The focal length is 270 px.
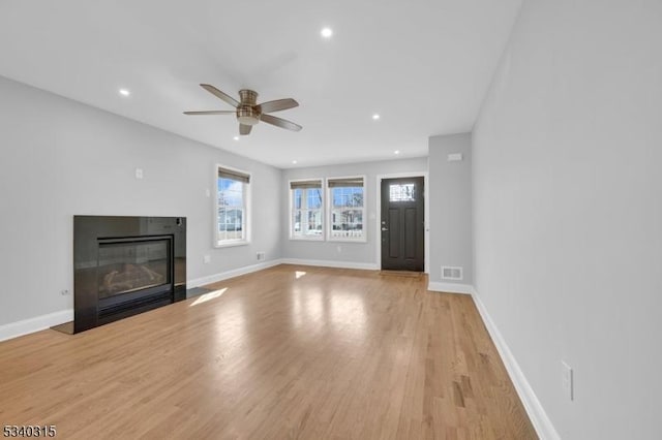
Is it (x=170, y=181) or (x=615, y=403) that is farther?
(x=170, y=181)

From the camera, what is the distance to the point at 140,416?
1608 mm

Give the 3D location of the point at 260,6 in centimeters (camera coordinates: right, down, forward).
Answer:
(-46, -140, 177)

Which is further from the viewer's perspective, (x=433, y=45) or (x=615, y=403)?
(x=433, y=45)

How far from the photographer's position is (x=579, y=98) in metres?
1.08

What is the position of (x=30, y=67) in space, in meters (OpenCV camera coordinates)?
(-2.77, -1.40, 2.49)

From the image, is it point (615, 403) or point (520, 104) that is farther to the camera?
point (520, 104)

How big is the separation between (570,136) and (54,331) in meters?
4.60

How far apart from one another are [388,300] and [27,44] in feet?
14.9

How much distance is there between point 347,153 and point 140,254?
4.00m

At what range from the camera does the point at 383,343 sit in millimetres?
2570

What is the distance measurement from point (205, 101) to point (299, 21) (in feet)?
5.81

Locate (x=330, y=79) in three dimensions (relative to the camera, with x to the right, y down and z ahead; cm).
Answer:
(-1, -139, 267)

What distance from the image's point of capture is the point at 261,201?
644 centimetres

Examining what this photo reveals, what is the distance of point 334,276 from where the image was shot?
18.5 ft

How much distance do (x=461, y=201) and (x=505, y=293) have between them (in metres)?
2.29

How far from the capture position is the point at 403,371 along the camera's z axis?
2.09 metres

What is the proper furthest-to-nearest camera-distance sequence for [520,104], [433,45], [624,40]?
[433,45] > [520,104] > [624,40]

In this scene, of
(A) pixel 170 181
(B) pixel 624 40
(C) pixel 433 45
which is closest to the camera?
(B) pixel 624 40

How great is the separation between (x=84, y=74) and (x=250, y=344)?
10.0ft

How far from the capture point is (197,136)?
4492 mm

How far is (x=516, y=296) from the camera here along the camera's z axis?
1953 millimetres

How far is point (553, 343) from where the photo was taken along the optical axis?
4.39 feet
